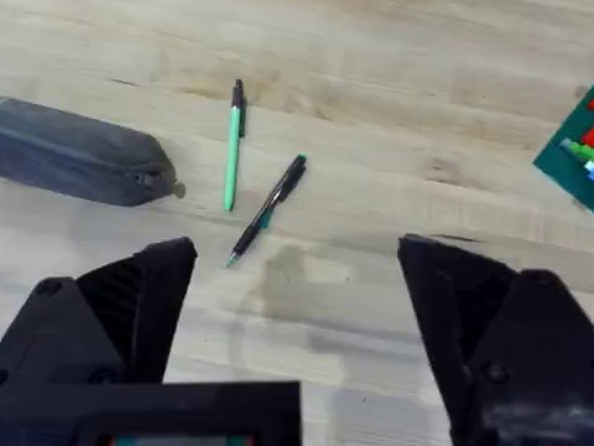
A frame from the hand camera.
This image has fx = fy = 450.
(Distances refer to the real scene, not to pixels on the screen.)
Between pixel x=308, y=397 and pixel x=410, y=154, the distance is 28.5 cm.
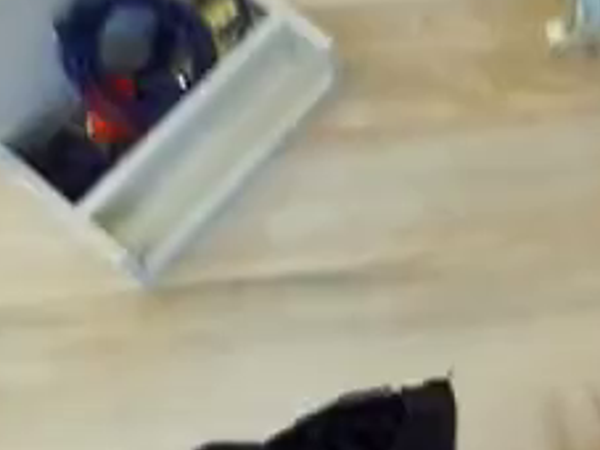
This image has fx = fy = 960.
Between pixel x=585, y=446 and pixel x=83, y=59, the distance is 36.0 cm.
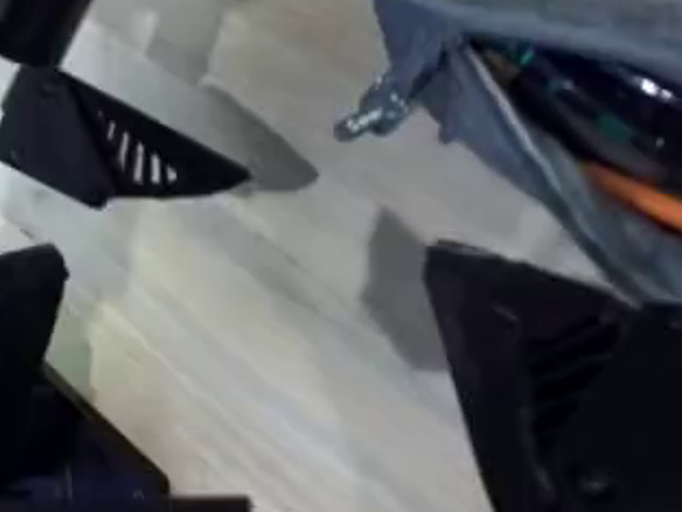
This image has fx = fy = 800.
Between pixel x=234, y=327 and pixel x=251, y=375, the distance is 2.6 cm.
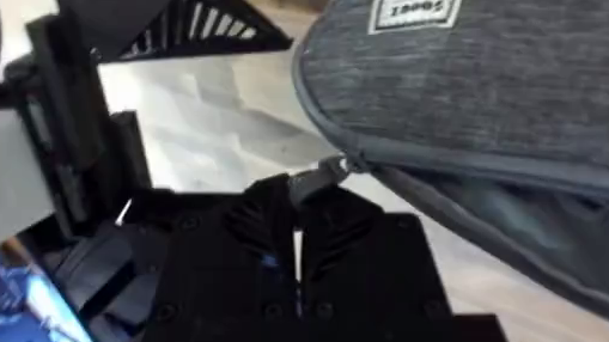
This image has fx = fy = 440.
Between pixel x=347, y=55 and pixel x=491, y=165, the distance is 7.5 cm.
